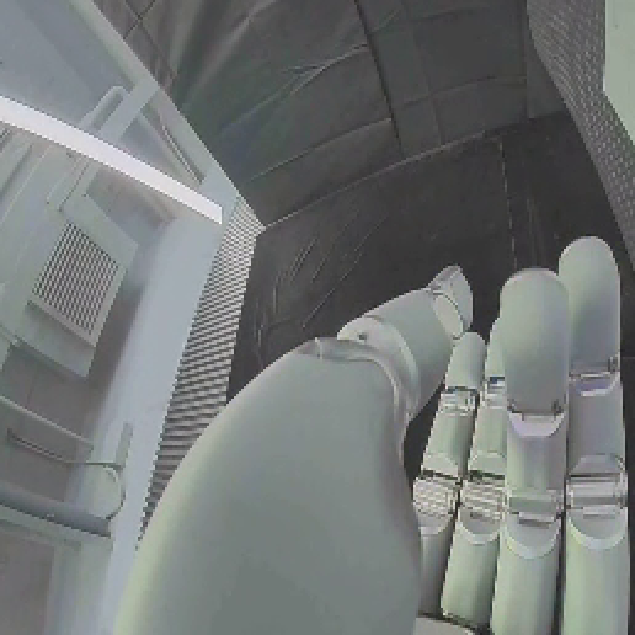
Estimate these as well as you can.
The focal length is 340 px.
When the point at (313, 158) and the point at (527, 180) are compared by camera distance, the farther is the point at (313, 158).
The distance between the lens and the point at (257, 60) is 3.7 ft.
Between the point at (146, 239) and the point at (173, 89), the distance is 3.8 ft.
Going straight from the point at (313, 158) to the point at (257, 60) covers 1.2 ft.
